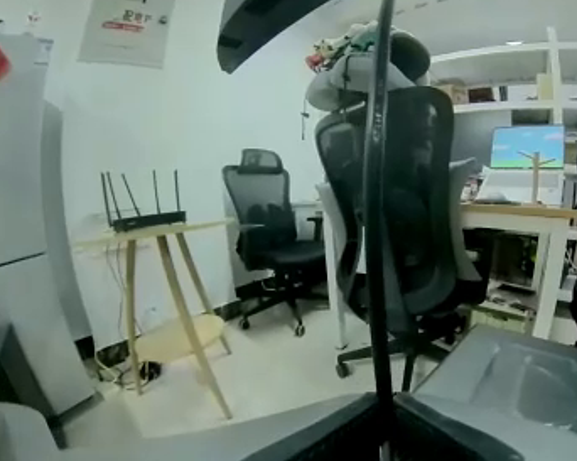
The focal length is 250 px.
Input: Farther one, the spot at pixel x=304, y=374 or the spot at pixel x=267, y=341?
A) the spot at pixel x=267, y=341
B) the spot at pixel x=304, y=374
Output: A)
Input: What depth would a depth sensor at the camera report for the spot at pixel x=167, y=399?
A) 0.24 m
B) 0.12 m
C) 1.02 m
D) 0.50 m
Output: C)
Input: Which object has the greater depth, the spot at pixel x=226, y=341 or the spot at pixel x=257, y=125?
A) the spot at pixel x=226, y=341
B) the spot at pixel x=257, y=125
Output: B)
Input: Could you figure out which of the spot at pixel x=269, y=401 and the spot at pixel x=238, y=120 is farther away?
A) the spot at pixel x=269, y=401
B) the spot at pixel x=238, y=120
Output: B)
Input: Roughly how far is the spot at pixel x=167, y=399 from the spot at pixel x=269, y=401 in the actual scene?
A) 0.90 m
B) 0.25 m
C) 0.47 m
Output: C)
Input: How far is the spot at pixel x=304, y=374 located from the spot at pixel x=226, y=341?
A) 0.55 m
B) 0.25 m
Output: A)
